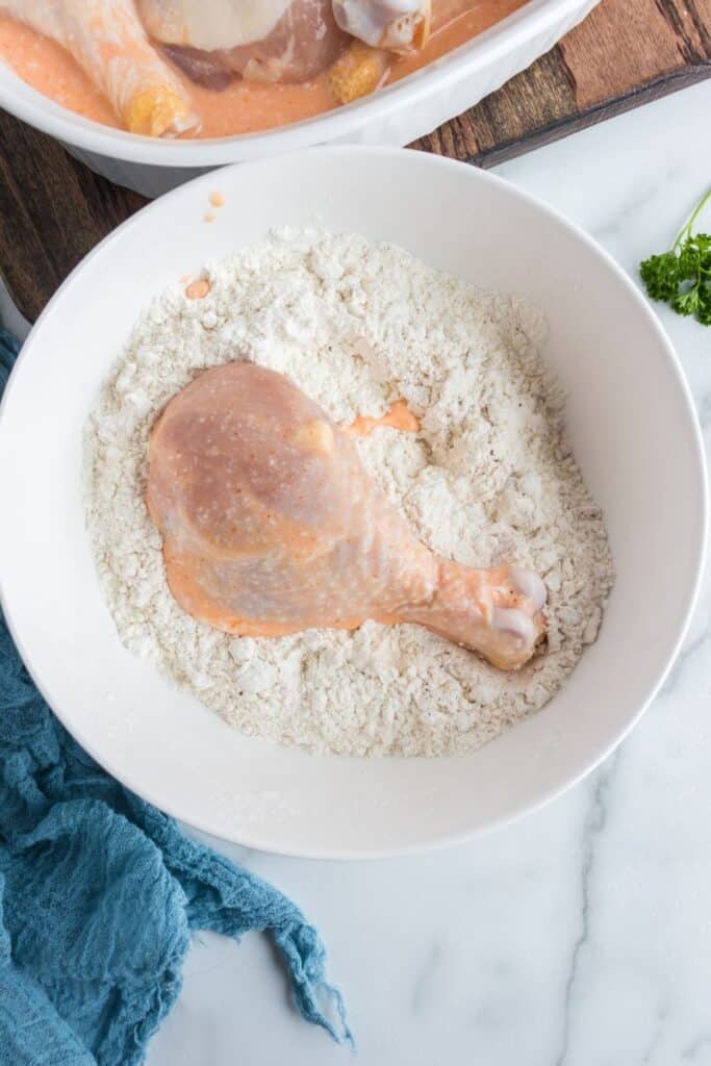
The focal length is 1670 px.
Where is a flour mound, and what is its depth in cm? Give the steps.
Position in the image: (431, 474)
Endpoints: (264, 243), (464, 751)
Apparent size = √((464 − 264)² + (751 − 243)²) = 546 px
Physical size ≈ 16.7 cm
Depth = focal length × physical size / apparent size = 1670 × 16.7 / 546 = 51.1 cm
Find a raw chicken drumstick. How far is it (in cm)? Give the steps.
Position in the image: (307, 529)
Endpoints: (150, 439), (531, 654)
Apparent size = √((531 − 150)² + (654 − 439)²) = 437 px
Physical size ≈ 12.9 cm
Depth = focal length × physical size / apparent size = 1670 × 12.9 / 437 = 49.3 cm
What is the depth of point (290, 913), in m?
0.56
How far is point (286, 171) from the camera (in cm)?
49.8
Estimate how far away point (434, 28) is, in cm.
53.3
